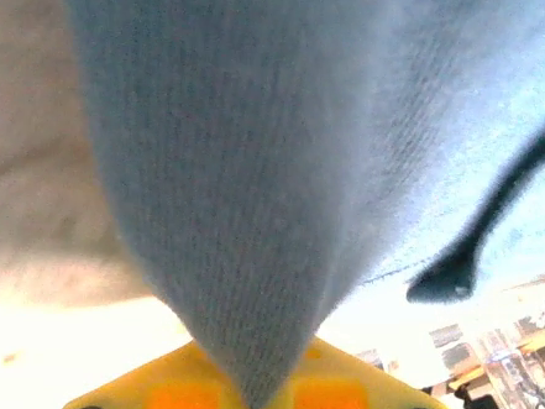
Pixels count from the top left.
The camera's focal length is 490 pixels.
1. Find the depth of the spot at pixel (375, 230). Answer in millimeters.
96 mm
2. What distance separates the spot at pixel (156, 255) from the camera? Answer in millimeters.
63 mm
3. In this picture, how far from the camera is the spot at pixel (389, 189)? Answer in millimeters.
84 mm
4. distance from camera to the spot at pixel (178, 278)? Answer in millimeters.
65 mm
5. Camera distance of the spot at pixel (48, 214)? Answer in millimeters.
59 mm
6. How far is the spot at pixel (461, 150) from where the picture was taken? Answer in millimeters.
84 mm
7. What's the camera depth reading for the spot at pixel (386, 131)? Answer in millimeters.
69 mm
